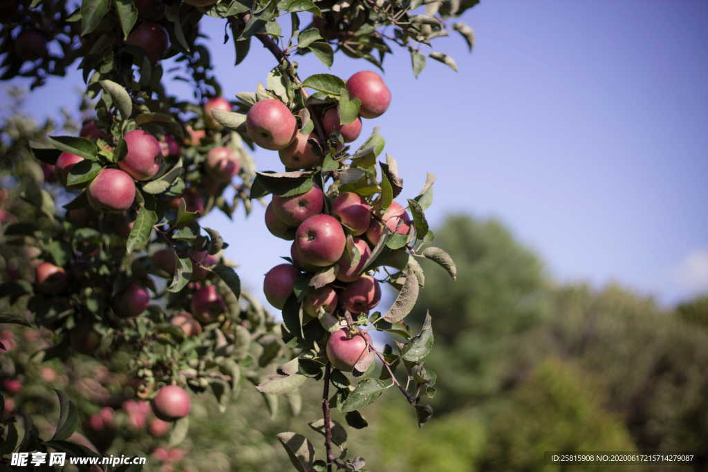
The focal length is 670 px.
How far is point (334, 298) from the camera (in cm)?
91.8
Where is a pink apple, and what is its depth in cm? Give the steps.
Location: (298, 206)
Edges: (273, 212), (323, 198)
Span in pixels = sqrt((323 - 273)**2 + (212 - 198)**2) = 52 px
Physical span ~ 7.1 cm
Distance from the camera = focal length * physical span / span in pixels = 670 * 7.1 / 52 = 91.5 cm
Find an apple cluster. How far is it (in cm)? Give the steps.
Location: (327, 219)
Edges: (317, 117), (342, 367)
Span in pixels = sqrt((342 - 317)**2 + (367 - 117)**2) = 251 px
Physical span ~ 34.4 cm
Distance from the camera = focal length * physical span / span in pixels = 670 * 34.4 / 251 = 91.8 cm
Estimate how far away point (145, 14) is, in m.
1.146
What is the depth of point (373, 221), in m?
0.944
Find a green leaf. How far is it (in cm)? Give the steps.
Location: (282, 183)
Edges: (252, 186), (312, 180)
Span in pixels = sqrt((312 - 252)**2 + (186 - 180)**2) = 60 px
Physical span ~ 8.2 cm
Distance from the camera = focal length * physical span / span in pixels = 670 * 8.2 / 60 = 91.6 cm
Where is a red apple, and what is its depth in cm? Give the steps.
Location: (320, 240)
Edges: (317, 214), (323, 266)
Span in pixels = sqrt((323 - 317)**2 + (266 - 214)**2) = 52 px
Physical span ~ 6.7 cm
Distance from the camera = focal length * physical span / span in pixels = 670 * 6.7 / 52 = 86.3 cm
